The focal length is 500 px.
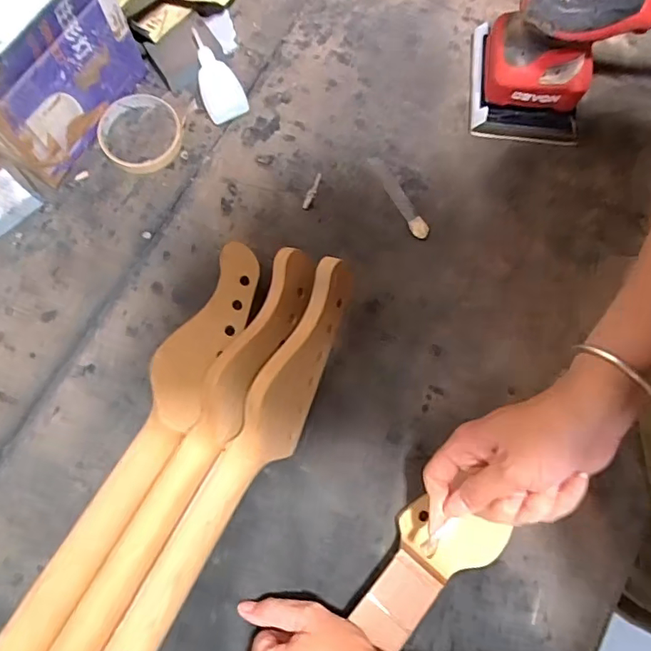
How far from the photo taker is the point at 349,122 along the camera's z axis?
531 millimetres

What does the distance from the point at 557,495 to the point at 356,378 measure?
19.4 centimetres

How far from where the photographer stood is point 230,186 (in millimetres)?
505

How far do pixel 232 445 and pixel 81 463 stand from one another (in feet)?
0.480

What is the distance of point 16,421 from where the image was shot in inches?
17.59

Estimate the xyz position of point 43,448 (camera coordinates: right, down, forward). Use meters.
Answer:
(-0.254, 0.111, 0.443)

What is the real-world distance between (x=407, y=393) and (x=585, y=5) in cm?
36.3

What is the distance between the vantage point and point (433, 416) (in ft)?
1.531

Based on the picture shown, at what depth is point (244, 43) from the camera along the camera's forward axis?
54.4 centimetres

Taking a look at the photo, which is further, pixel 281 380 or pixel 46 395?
pixel 46 395

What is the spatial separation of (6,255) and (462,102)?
1.635 ft

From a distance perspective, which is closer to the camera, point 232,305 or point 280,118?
point 232,305

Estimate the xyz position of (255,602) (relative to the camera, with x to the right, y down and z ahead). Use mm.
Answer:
(-58, 228, 412)

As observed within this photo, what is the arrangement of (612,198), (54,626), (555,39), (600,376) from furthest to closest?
(612,198) → (555,39) → (54,626) → (600,376)

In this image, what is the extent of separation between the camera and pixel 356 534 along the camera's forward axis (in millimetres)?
437

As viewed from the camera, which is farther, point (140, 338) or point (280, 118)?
point (280, 118)

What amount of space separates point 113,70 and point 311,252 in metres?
0.265

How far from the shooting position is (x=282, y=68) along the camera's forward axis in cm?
54.2

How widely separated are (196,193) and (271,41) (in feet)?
0.636

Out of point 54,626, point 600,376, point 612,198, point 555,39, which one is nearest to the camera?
point 600,376

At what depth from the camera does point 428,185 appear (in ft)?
1.704

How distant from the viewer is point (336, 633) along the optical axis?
0.377m

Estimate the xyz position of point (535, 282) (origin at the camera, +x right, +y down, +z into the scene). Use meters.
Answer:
(0.207, -0.042, 0.502)
